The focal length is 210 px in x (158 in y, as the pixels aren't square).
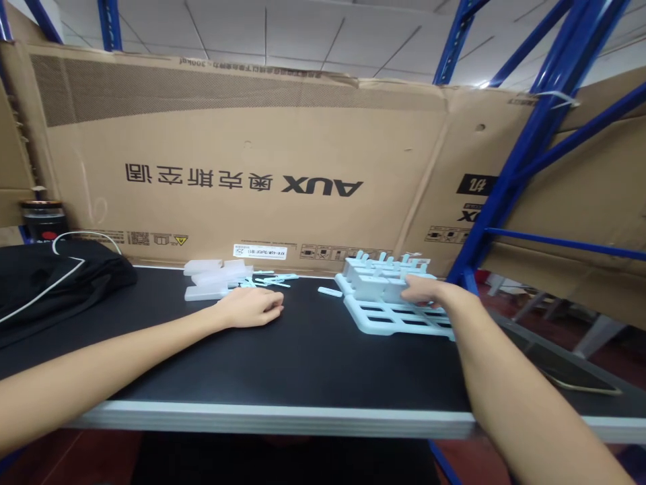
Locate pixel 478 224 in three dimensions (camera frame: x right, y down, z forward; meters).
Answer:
(0.388, -0.061, 0.685)

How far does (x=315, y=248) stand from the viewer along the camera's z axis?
1.950 feet

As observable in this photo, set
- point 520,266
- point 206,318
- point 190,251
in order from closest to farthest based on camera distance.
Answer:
point 206,318 < point 190,251 < point 520,266

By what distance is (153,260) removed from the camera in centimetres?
49.6

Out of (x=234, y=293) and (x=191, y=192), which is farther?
(x=191, y=192)

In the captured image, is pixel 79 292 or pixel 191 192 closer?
pixel 79 292

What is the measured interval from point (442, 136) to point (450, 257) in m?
0.41

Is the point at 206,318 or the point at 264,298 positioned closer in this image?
the point at 206,318

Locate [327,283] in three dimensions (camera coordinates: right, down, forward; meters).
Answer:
(0.008, 0.147, 0.610)

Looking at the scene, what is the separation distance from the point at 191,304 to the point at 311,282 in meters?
0.31

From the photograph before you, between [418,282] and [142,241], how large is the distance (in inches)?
25.35

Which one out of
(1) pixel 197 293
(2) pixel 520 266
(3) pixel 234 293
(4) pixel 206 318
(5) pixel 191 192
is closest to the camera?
(4) pixel 206 318

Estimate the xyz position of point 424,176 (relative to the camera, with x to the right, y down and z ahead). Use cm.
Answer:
(22.9, -20.9, 59.1)

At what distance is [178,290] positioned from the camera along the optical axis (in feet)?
1.51

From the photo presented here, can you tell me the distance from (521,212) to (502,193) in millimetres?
77

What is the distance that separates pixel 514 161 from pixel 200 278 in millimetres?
796

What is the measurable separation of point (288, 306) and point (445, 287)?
27.0cm

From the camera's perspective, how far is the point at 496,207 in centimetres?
65.4

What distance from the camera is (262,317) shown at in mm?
348

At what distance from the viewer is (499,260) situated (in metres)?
0.70

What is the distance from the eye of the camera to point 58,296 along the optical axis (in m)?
0.26

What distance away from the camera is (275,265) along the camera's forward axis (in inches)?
23.12

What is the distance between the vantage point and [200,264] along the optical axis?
494mm
